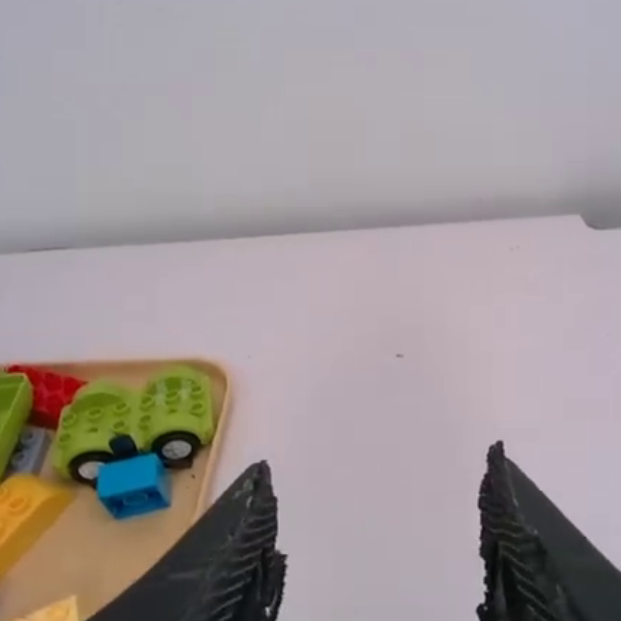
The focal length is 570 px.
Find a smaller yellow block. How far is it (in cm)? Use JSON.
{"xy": [2, 527], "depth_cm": 29.9}
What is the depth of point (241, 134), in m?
0.53
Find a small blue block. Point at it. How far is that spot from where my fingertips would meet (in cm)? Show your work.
Where the fingertips would meet: at (369, 492), depth: about 9.5 cm
Small blue block: at (135, 486), depth: about 30.9 cm
Forward = object depth - fingertip depth = 30.9 - 9.5 = 21.4 cm
Right of the fingertips: about -12.7 cm
Down from the fingertips: about 7.5 cm
Total distance = sqrt(forward^2 + right^2 + down^2) = sqrt(21.4^2 + (-12.7)^2 + 7.5^2) = 26.0 cm
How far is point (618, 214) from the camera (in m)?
0.59
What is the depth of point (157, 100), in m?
0.51
